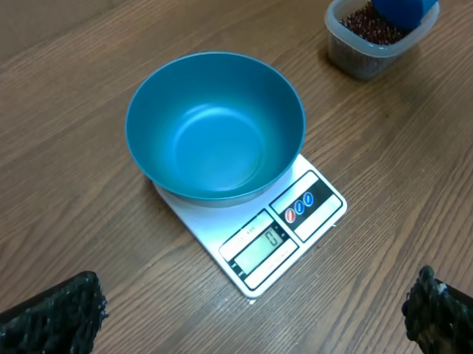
> Give me the side offset to the white scale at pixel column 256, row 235, measured from the fingertips. In m, please. Return JSON. Positive means right.
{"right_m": -0.005}
> Give me the side offset to the blue bowl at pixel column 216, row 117, measured from the fingertips. In m, please. Return JSON. Use signs: + is right.
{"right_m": -0.052}
> 0.2 meters forward along the gripper axis — would that still leave it short of the blue bowl? Return JSON.
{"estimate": true}
> What's the remaining forward stroke to the white scale in m? Return JSON.
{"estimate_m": 0.205}
